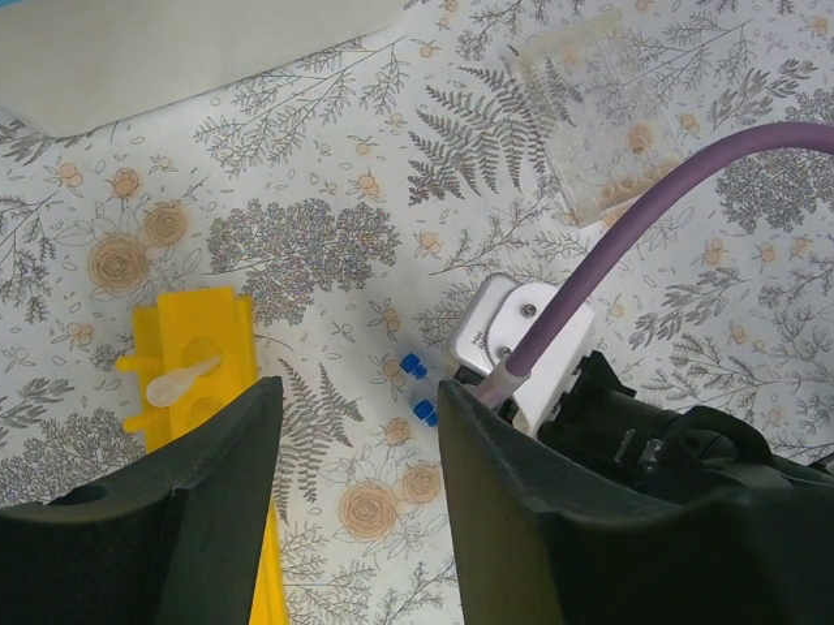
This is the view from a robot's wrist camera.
In the left-right direction, the blue cap at 413,367 is displaced from the claw by 32 mm to the right.
By my estimate, the blue cap at 413,367 is 383 mm from the camera.
